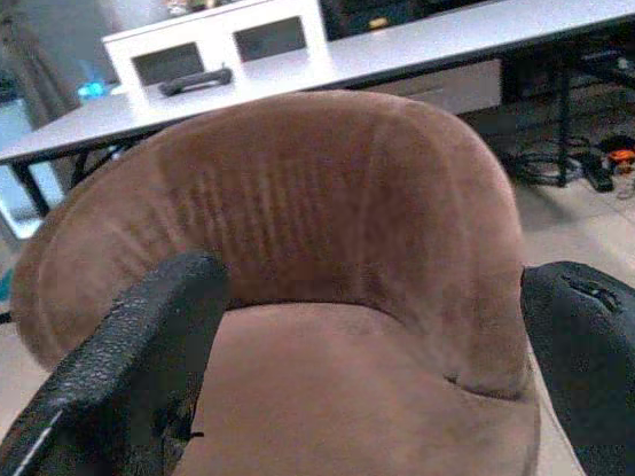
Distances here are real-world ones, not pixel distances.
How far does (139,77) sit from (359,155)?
3.680ft

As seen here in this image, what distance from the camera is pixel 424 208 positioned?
63.9cm

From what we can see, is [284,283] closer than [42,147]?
Yes

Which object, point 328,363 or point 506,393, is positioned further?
point 328,363

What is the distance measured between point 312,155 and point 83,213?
0.406 meters

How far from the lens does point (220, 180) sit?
2.773 ft

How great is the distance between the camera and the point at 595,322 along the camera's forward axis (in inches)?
2.82

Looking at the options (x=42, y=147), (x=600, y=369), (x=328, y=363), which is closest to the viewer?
(x=600, y=369)

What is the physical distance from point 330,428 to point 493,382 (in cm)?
21.3

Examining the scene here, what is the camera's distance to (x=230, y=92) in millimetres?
1069

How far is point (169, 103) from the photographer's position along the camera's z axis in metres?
1.123

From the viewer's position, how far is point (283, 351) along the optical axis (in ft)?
2.454

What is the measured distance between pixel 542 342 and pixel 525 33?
1018 millimetres

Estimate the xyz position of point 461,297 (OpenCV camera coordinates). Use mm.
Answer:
(176, 73, 564)

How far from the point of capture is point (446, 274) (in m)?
0.589

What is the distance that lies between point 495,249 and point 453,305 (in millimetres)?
91

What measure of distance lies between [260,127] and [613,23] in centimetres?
71.3

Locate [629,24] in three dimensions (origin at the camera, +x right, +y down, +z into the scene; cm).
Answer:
(61.0, -41.7, 88.5)

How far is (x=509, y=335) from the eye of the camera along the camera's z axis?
0.527 m

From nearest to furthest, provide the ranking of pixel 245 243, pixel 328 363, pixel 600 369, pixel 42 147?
1. pixel 600 369
2. pixel 328 363
3. pixel 245 243
4. pixel 42 147

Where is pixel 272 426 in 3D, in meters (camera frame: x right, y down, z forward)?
(-0.060, 0.249, 0.616)

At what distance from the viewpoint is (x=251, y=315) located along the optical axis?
2.843 feet

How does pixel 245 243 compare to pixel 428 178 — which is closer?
pixel 428 178
